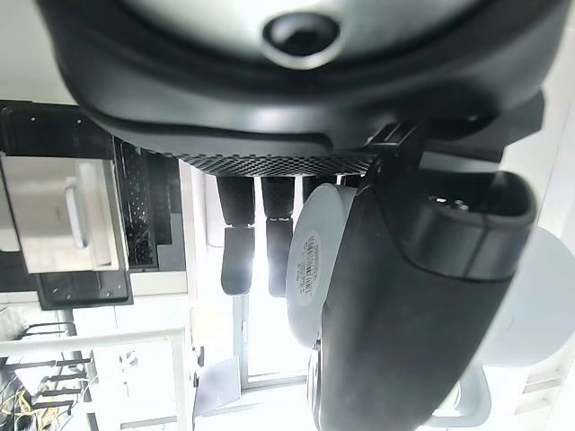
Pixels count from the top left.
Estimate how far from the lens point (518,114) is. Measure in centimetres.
Roughly 5.5 cm.
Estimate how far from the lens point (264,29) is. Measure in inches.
Roughly 1.8 in.
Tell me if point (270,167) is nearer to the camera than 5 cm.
no
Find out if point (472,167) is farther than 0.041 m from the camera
yes
